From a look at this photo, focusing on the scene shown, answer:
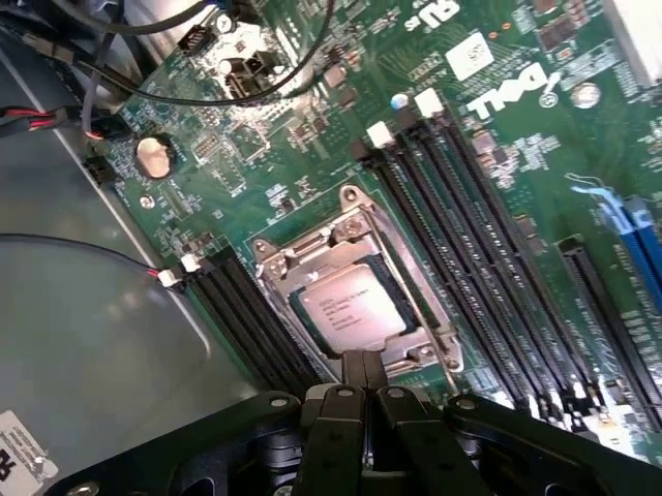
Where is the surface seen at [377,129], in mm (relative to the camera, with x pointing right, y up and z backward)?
(17, 45, -148)

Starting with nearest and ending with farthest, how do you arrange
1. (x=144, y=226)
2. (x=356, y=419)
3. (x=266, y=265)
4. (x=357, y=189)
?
1. (x=356, y=419)
2. (x=357, y=189)
3. (x=266, y=265)
4. (x=144, y=226)

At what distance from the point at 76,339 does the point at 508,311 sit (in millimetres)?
191

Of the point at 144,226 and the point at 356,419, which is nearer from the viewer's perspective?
the point at 356,419

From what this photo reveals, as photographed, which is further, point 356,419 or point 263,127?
point 263,127

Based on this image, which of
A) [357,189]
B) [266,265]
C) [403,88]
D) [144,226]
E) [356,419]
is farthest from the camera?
[144,226]

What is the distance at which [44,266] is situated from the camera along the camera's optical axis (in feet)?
0.600

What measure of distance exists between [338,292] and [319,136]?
0.236ft

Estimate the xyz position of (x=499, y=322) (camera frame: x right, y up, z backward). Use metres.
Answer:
(0.074, -0.031, -0.177)

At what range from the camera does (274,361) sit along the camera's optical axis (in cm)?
23.0

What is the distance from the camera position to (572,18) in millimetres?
132

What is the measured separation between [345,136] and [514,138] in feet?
0.216

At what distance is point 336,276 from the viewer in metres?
0.190

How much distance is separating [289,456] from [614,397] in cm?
15.3

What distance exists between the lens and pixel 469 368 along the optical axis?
19.4 centimetres

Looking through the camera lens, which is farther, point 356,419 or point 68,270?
point 68,270

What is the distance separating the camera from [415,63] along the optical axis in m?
0.153

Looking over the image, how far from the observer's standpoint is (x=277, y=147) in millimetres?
184

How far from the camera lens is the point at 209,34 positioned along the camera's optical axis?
174 millimetres

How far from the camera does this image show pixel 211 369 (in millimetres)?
234

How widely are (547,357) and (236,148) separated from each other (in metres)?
0.169

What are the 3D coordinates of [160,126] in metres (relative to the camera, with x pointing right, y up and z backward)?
(-0.084, 0.063, -0.201)
